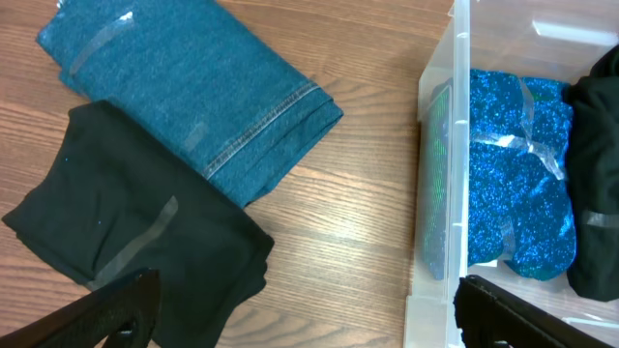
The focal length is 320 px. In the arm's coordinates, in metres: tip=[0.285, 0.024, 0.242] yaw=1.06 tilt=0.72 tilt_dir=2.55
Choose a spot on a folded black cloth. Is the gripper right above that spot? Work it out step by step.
Folded black cloth: pixel (126, 222)
Where the gripper would land: (294, 267)
Error right in the image ≈ -0.161 m
Error up in the image ≈ 0.040 m
Image right, in the arm's axes = (cos(yaw), sin(yaw)) = (cos(1.06), sin(1.06)) = (0.489, 0.872)
Image up, in the arm's axes = (-sin(yaw), cos(yaw)) = (-0.872, 0.489)
Move = error right · image right + error up · image up = -0.161 · (0.489, 0.872) + 0.040 · (-0.872, 0.489) = (-0.114, -0.121) m
Goal = tip + move = (0.285, 0.024) + (-0.114, -0.121) = (0.171, -0.097) m
Length of the move = √((-0.114)² + (-0.121)²) = 0.166 m
Lined up (within 0.02 m)? 0.166 ≥ 0.02, so no
